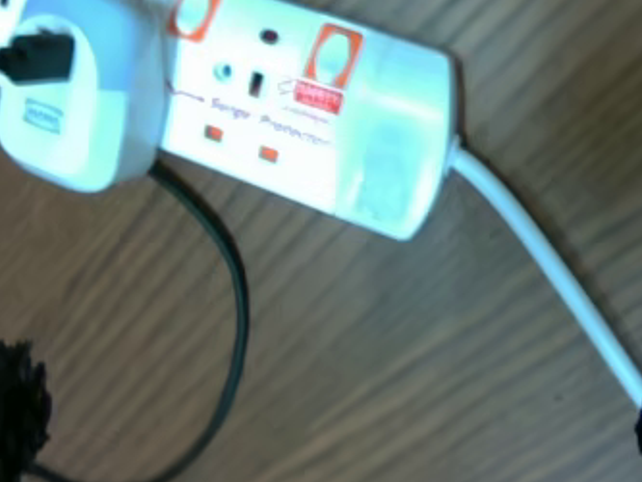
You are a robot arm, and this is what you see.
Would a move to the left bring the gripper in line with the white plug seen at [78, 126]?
yes

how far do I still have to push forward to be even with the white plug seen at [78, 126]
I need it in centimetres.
approx. 11.3 centimetres

